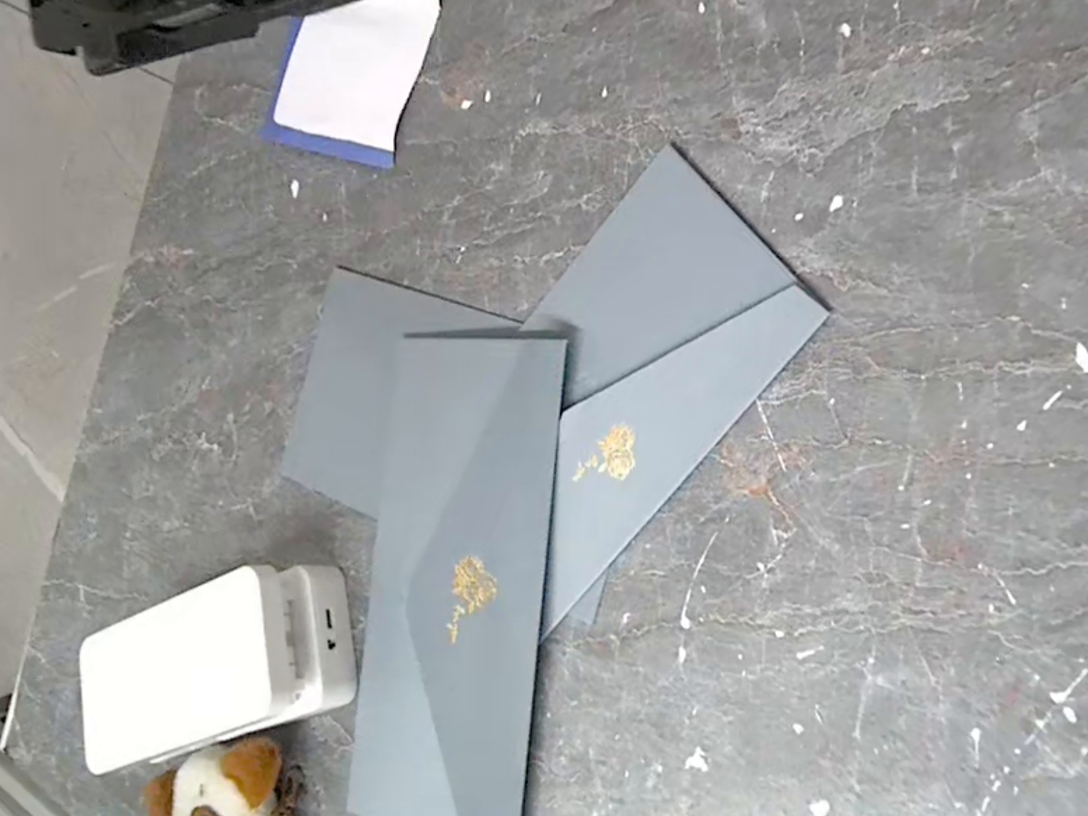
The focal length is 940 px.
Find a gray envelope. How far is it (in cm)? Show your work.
Pixel: (644, 431)
Endpoints: (602, 392), (692, 471)
Size in pixels = √((692 - 602)² + (471 - 392)²) = 120 px
True size ≈ 5.3 cm
Distance = focal length × true size / size in pixels = 940 × 5.3 / 120 = 41.5 cm
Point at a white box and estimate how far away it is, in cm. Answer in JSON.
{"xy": [234, 658], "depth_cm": 43.5}
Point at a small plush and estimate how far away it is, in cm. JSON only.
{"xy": [224, 798], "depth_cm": 44.8}
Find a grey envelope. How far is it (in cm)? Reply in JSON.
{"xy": [458, 564], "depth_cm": 44.0}
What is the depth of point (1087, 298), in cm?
33.1
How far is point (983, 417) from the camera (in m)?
0.342
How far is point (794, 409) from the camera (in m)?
0.377
